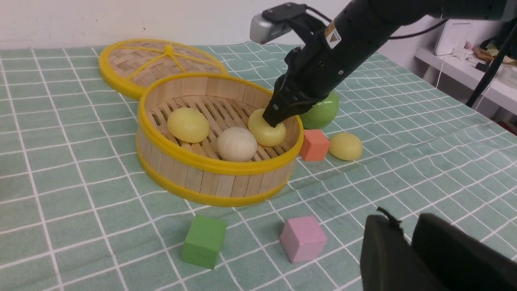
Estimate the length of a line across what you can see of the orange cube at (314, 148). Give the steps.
Real size ≈ 4.9 cm
Edges: (312, 161), (318, 129)
Size in the image = √((318 - 312)² + (161 - 129)²) = 33 px
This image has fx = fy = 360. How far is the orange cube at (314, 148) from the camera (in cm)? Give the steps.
Distance = focal length × real size / size in the image = 360 × 4.9 / 33 = 53.5 cm
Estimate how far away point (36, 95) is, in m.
0.519
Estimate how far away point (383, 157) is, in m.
0.628
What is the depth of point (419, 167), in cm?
63.0
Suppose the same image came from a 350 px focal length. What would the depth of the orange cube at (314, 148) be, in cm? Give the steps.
Distance = focal length × real size / size in the image = 350 × 4.9 / 33 = 52.0 cm
